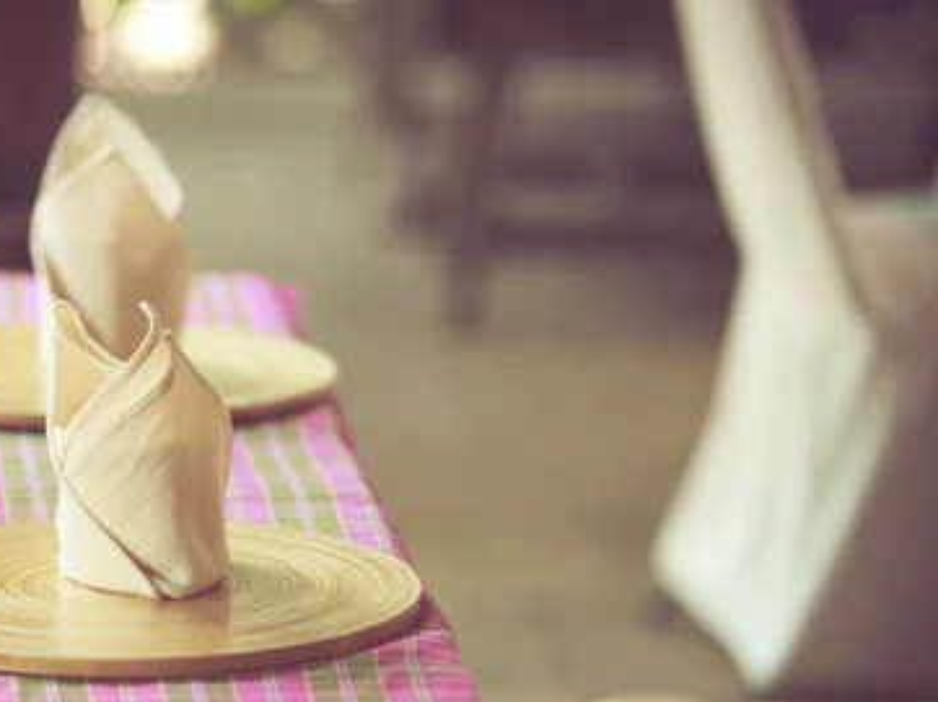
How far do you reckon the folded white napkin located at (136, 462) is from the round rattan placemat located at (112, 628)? A string stretched from the folded white napkin located at (136, 462) to the round rattan placemat located at (112, 628) would measure 0.1 m.
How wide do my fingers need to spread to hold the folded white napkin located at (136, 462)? The physical width of the folded white napkin located at (136, 462) comes out to 0.1 m.
